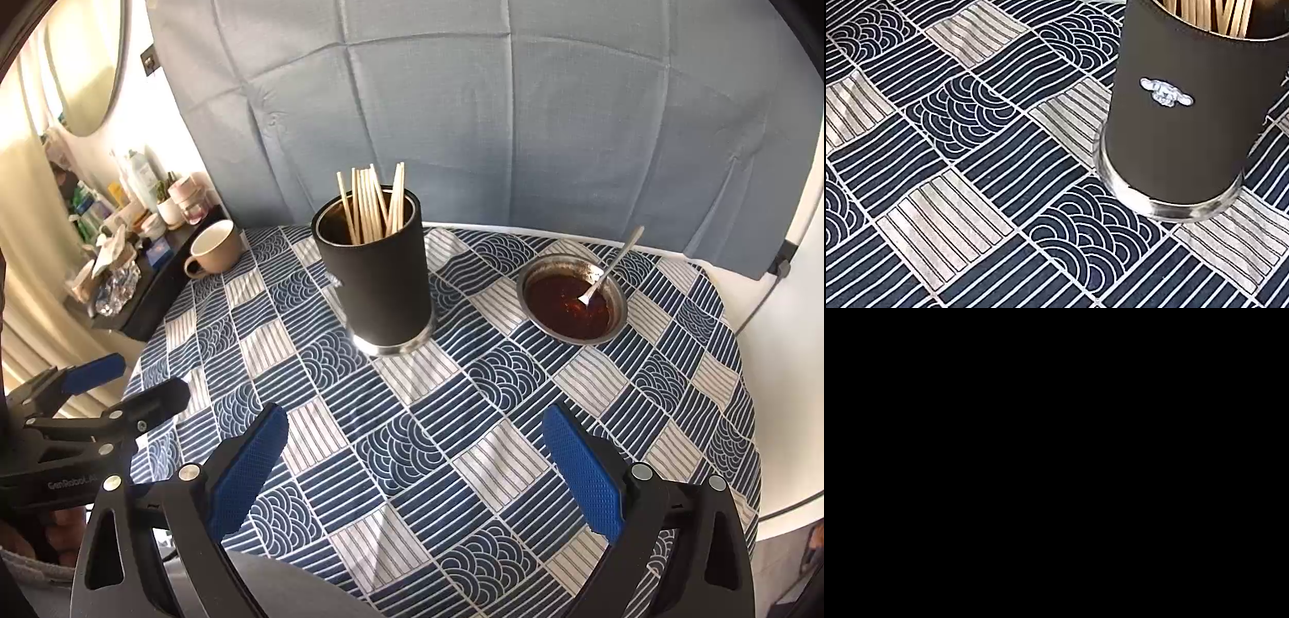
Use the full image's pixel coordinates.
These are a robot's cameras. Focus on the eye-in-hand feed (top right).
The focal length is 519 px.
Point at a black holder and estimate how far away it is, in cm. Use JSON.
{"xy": [1197, 101], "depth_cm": 27.9}
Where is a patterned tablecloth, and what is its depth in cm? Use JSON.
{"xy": [965, 227], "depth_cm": 34.9}
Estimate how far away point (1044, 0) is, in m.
0.50
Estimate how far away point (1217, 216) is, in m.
0.37
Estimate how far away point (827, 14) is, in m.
0.47
